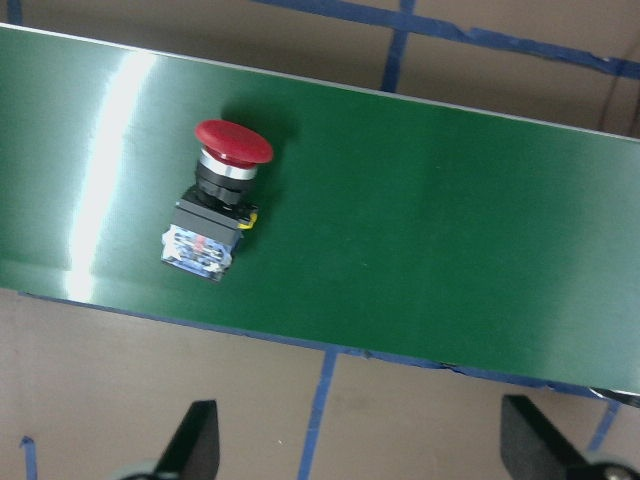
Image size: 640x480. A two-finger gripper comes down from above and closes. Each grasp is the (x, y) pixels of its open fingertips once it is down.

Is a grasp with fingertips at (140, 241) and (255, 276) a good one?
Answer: Yes

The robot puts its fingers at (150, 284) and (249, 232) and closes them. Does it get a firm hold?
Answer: No

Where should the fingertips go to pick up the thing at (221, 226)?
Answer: [[168, 181], [275, 223]]

